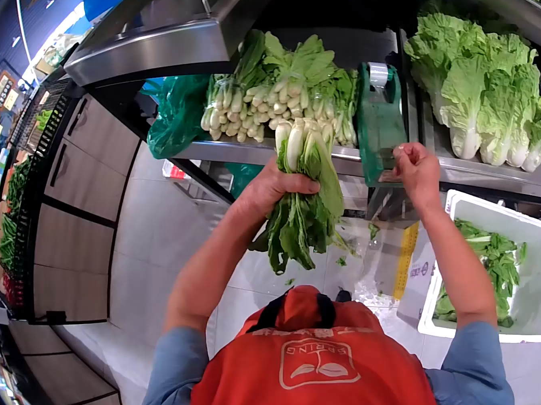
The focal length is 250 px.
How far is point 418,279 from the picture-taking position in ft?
2.14

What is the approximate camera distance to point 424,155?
13.13 inches

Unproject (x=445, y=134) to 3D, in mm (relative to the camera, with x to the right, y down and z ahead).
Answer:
(452, -185, 510)

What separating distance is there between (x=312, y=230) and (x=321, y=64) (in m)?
0.39

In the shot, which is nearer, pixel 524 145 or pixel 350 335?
pixel 350 335

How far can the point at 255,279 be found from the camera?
1341 millimetres

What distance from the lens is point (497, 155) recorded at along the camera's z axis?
0.42 m

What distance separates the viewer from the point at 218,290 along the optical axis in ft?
1.14

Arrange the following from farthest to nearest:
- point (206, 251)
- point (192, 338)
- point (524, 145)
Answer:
point (524, 145)
point (206, 251)
point (192, 338)

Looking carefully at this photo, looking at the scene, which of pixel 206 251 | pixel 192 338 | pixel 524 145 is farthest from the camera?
pixel 524 145

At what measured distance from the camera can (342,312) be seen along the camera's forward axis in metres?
0.44

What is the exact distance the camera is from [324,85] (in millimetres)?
525

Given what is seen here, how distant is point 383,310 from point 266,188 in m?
1.17

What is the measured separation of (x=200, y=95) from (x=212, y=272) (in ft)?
1.58

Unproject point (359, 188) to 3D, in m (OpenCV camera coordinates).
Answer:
(0.506, -0.081, 1.337)

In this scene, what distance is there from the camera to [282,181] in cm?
31.8

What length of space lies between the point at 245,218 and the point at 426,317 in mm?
567

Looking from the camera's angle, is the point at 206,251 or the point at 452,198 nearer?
the point at 206,251

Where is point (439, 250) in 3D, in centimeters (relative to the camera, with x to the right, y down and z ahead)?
(25.9, 7.8, 31.3)

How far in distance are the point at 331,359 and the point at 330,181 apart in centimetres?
22.6

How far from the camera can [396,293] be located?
111.6cm

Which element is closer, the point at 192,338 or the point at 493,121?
the point at 192,338

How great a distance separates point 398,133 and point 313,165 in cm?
31.1
